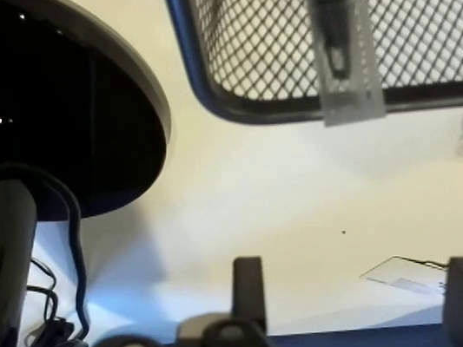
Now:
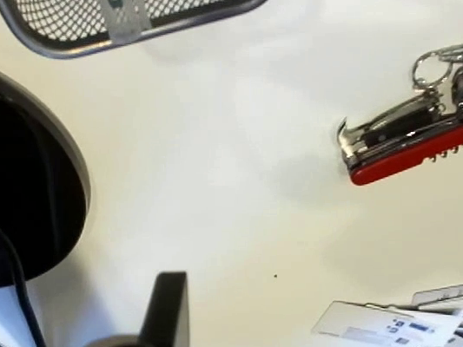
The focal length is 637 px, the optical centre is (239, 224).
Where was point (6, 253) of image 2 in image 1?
[66, 203]
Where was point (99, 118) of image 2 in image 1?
hidden
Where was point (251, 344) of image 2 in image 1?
[294, 282]
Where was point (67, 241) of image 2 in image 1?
[133, 192]
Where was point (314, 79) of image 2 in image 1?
out of view
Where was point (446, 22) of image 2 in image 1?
out of view
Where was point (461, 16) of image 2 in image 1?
out of view
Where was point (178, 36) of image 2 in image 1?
out of view
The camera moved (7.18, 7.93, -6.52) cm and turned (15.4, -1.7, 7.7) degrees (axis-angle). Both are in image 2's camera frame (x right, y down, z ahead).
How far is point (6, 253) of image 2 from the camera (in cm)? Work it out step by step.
Same point in image 1: (66, 203)
Lens distortion: small
With the camera's turn undone = (66, 203) rotated by (-15.4, 1.7, -7.7) degrees = (91, 399)
Disparity in y = 399 − 253 = 146 px
Pixels from centre = 399 − 224 = 175 px
Depth = (focal length × move down − pixels from centre × move ahead) / disparity = (637 × 7.93 − 175 × (-6.52)) / 146 = (5051.41 − (-1141)) / 146 = 6192.41 / 146 = 42.4 cm
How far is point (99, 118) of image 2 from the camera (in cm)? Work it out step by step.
Same point in image 1: hidden, so can't triangulate
Depth by eye ≈ 38.8 cm
